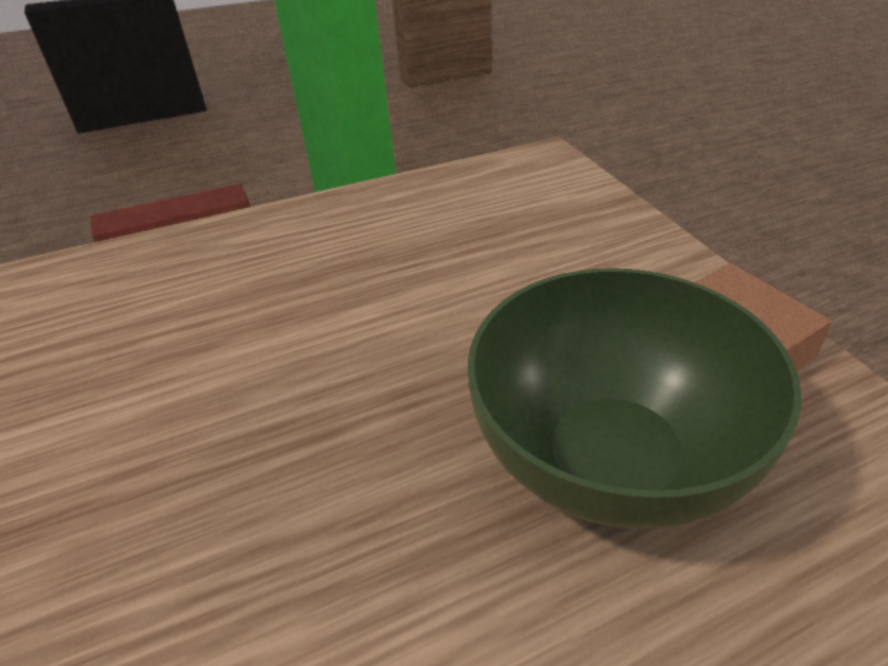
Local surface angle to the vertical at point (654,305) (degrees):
14
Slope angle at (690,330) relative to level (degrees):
68
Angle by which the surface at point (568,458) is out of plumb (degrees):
90
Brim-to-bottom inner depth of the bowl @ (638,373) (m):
0.056
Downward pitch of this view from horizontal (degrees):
40
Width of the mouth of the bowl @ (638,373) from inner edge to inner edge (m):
0.136
